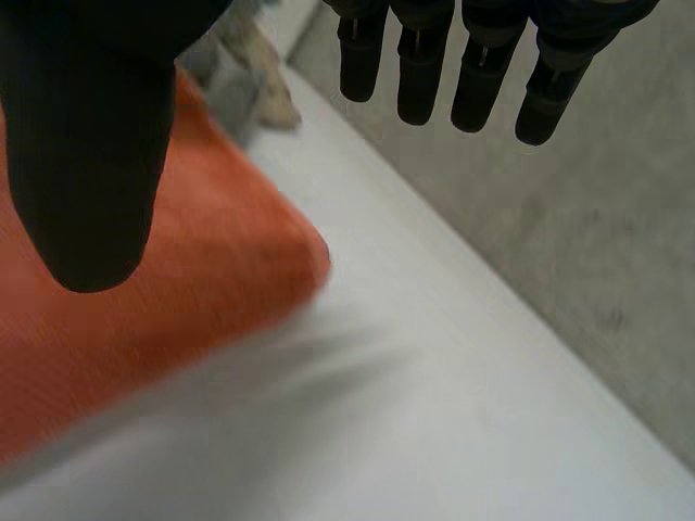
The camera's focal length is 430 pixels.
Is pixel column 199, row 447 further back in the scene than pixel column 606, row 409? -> No.
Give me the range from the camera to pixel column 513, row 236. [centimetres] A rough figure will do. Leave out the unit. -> 65
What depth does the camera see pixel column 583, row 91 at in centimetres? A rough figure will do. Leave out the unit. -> 59
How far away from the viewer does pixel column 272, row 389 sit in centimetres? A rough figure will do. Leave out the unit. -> 22
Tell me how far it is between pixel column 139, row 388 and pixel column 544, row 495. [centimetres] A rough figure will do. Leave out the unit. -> 28
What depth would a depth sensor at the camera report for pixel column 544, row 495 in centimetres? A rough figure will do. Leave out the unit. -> 30
